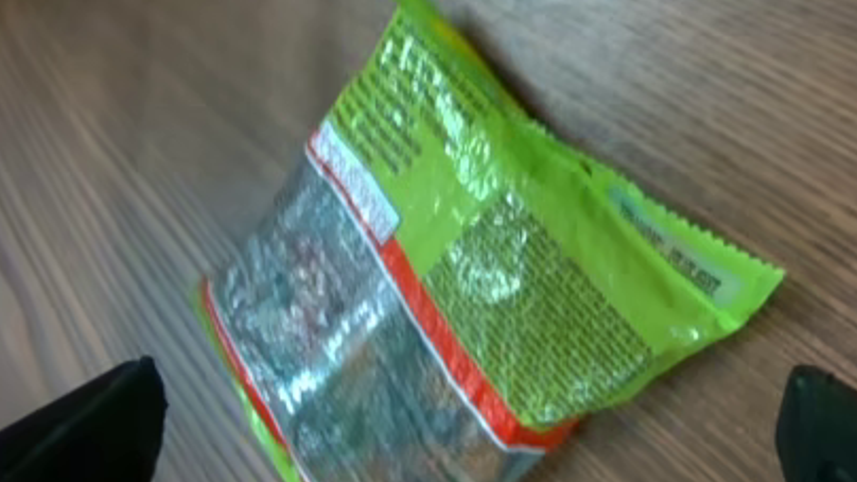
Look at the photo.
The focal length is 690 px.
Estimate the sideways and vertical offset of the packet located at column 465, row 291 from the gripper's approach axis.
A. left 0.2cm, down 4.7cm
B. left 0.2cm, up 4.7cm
A
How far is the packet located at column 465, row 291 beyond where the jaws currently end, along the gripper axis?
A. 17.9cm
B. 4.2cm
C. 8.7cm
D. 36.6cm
C
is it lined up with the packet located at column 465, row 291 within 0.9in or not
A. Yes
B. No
B
